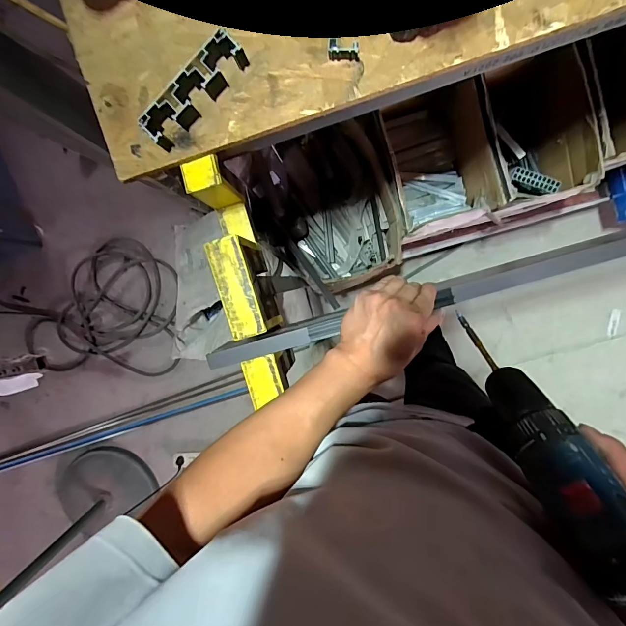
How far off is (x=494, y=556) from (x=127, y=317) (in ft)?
4.779

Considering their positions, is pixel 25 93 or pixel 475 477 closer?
pixel 475 477

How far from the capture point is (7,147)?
1277 millimetres

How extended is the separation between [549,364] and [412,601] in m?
1.316

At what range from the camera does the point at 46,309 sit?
60.04 inches

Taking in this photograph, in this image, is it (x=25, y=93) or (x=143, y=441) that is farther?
(x=143, y=441)

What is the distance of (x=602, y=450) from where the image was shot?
0.249 m

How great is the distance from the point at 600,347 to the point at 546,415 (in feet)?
4.283

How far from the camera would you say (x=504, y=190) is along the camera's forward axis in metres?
0.776

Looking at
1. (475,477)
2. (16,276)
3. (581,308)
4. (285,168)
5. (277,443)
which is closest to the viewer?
(475,477)

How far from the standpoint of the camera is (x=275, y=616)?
186 mm

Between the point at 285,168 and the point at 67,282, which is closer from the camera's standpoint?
the point at 285,168

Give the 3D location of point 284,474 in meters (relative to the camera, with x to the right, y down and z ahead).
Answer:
(-0.026, 0.148, 0.335)

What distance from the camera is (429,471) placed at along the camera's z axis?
0.289 m

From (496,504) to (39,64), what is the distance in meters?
0.757

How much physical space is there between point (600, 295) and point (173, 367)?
155.2cm

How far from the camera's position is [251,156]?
34.82 inches

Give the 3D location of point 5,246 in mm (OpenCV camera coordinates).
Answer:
(-1148, -247, 1363)

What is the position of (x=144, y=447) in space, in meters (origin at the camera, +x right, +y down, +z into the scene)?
(-0.693, 0.554, 1.504)

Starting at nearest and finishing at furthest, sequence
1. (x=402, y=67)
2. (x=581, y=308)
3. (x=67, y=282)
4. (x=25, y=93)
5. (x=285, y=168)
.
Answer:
(x=402, y=67) < (x=25, y=93) < (x=285, y=168) < (x=581, y=308) < (x=67, y=282)

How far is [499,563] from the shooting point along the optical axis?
0.741 ft

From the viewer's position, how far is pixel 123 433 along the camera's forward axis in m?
1.500

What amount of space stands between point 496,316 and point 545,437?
3.848 ft
